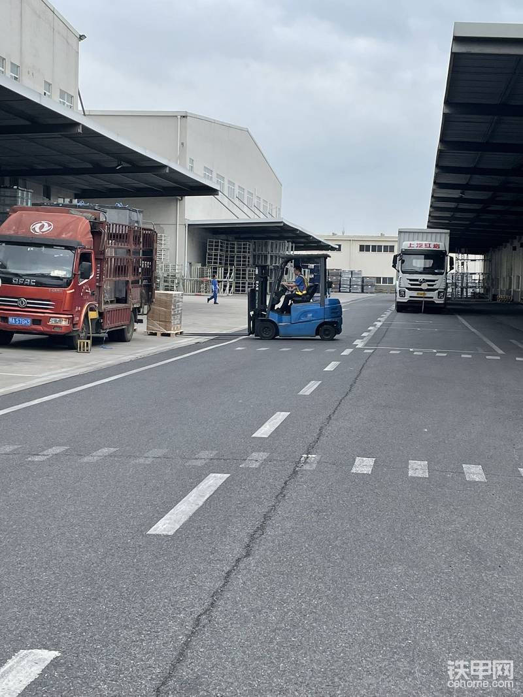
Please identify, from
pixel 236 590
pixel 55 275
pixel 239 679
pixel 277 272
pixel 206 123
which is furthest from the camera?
pixel 206 123

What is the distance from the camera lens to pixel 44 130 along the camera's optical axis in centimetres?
2623

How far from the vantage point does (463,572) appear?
198 inches

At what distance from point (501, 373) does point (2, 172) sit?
85.7ft

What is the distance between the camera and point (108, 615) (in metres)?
4.24

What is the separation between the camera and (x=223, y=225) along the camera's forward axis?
57.7 meters

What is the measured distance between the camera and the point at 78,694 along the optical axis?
11.3ft

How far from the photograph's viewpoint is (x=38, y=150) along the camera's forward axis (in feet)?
104

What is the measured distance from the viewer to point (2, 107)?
2419cm

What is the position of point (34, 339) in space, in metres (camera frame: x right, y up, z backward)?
(-5.79, 0.23, -22.09)

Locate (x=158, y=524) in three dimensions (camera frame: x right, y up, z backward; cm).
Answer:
(-70, -119, -587)

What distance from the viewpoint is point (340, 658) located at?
379 centimetres

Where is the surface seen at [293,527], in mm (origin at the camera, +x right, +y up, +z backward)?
(218, -1207, -5840)

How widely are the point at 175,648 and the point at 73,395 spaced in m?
8.80

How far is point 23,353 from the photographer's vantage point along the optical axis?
60.6ft

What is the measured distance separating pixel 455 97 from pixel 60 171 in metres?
17.5

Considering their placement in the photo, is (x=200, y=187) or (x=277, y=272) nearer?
(x=277, y=272)

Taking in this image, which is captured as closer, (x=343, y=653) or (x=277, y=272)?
(x=343, y=653)

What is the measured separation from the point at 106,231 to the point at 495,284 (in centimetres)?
6404

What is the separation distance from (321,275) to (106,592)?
18.4 meters

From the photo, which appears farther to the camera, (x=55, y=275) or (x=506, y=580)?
(x=55, y=275)

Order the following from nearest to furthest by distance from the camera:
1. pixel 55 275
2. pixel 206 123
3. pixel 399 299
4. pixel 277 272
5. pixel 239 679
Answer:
pixel 239 679, pixel 55 275, pixel 277 272, pixel 399 299, pixel 206 123

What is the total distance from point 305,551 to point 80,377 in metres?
9.88
